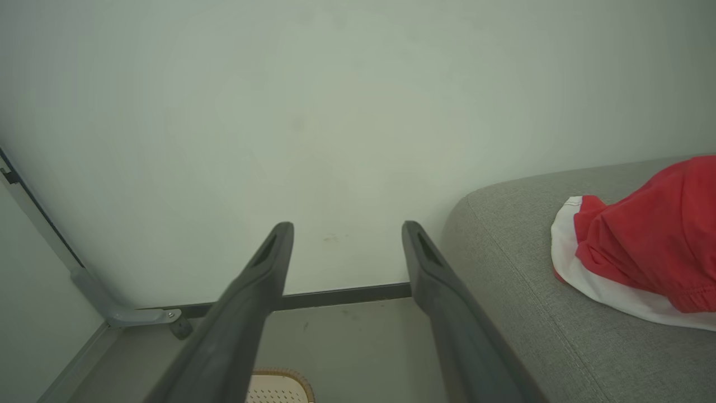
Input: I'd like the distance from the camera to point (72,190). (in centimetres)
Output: Around 58.1 cm.
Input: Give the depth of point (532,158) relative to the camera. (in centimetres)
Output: Around 52.4 cm.
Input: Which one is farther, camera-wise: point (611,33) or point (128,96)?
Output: Point (128,96).
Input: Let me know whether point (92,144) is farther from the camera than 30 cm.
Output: Yep.
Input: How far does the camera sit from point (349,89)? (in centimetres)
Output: Around 47.4 cm.
